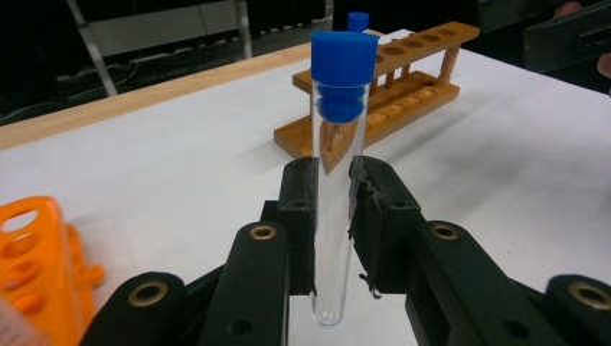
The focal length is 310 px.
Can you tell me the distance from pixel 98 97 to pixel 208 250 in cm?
182.8

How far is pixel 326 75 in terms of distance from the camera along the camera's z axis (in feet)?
0.219

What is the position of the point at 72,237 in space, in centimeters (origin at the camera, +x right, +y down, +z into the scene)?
(-16.1, 4.4, 21.5)

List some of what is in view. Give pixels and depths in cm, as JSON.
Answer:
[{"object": "wooden rack", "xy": [389, 87], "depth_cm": 38.6}, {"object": "blue cap", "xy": [343, 61], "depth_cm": 6.4}]

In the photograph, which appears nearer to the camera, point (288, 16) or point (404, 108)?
point (404, 108)

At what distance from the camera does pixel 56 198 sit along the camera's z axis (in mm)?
266

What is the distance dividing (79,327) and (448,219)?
249mm

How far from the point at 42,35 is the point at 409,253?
87.52 inches

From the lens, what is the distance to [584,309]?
0.174 feet

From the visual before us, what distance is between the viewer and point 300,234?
80 mm

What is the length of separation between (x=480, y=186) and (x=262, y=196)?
0.642 feet

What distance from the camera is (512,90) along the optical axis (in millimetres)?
421

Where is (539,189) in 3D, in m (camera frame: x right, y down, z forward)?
(0.211, 0.014, 0.280)

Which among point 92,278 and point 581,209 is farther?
point 581,209

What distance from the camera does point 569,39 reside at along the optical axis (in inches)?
5.97

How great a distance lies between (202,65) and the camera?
76.71 inches

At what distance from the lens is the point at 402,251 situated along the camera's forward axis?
3.02 inches

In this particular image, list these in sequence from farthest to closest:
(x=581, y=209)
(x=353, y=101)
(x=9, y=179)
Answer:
(x=9, y=179), (x=581, y=209), (x=353, y=101)
